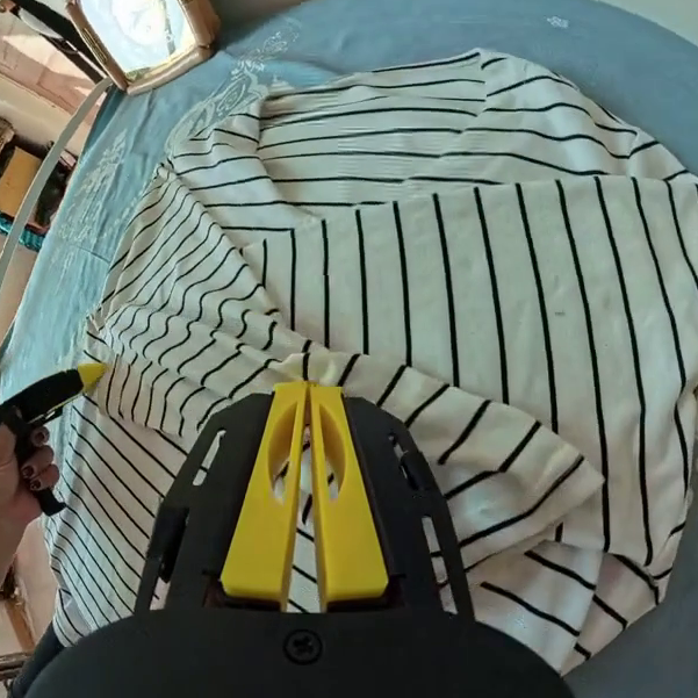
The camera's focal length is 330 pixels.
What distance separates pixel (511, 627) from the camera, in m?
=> 0.15 metres.
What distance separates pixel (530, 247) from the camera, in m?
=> 0.23 metres.
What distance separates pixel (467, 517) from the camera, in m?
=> 0.19 metres.
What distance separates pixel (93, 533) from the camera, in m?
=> 0.34 metres.
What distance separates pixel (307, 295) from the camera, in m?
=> 0.29 metres.
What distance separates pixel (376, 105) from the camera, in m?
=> 0.33 metres.
